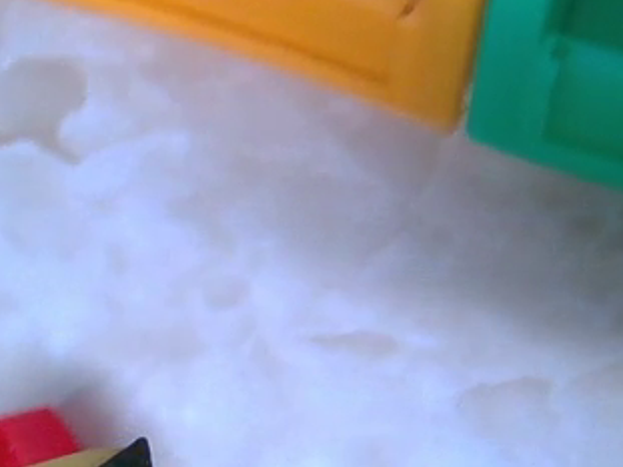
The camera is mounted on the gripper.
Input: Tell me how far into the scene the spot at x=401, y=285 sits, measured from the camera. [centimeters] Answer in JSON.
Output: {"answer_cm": 19.1}
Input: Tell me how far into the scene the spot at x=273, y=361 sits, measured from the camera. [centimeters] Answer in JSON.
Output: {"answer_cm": 19.9}
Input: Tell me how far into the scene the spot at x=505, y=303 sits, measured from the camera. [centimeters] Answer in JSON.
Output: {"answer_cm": 18.4}
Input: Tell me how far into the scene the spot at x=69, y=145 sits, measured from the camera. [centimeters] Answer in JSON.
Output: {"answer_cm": 22.0}
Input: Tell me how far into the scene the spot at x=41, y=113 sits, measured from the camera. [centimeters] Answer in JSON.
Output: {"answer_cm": 22.3}
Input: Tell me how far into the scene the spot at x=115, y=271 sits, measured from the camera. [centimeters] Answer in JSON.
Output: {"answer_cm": 21.3}
